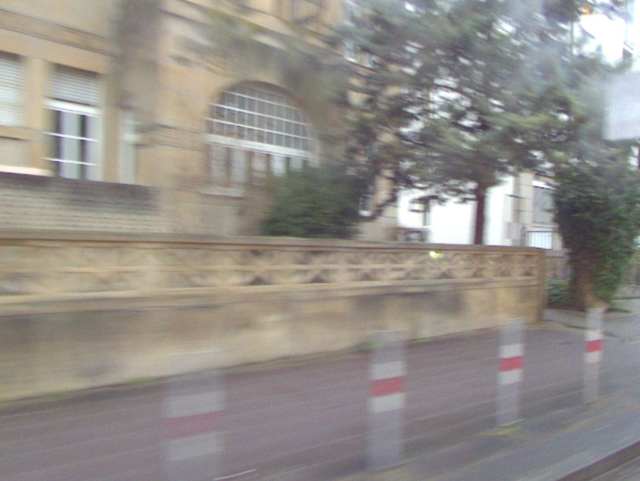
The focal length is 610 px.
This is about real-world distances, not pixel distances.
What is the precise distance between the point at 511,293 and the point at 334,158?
3906 millimetres

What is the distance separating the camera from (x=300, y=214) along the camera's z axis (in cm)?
1120

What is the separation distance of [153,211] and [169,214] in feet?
5.97

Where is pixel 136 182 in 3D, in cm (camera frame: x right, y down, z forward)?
(-301, -92, 1006)

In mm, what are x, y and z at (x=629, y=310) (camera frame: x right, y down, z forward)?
(7129, 1539, 14115)

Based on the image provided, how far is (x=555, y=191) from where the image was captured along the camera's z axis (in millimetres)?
14212

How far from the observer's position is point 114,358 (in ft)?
18.4

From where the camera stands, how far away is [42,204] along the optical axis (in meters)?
9.03

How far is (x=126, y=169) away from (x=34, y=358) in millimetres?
7181

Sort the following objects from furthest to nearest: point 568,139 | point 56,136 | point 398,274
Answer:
1. point 56,136
2. point 568,139
3. point 398,274

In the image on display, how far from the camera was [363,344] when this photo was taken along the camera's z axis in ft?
26.5

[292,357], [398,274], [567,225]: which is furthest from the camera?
[567,225]

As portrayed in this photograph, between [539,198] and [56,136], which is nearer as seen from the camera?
[56,136]

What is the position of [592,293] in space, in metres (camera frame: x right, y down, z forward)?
(6.07, 1.15, 13.67)

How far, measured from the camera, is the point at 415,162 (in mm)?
10335

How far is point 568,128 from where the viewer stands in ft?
32.5

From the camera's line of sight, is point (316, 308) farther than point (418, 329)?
No

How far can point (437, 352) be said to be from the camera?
7.94m

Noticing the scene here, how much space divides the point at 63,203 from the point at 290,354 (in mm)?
4485

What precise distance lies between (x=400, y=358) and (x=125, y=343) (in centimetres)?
331

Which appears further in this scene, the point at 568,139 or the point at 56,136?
the point at 56,136

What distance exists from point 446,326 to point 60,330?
19.6ft

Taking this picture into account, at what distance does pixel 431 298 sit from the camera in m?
9.14
